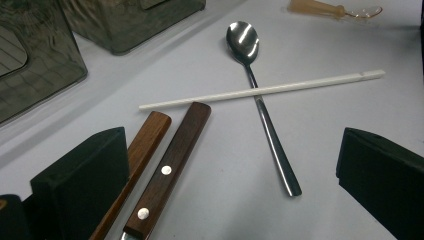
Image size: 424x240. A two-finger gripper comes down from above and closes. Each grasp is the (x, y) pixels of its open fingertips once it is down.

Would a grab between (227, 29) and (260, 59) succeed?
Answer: No

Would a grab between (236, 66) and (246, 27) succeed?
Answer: No

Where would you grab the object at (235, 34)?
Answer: [[208, 34], [277, 55]]

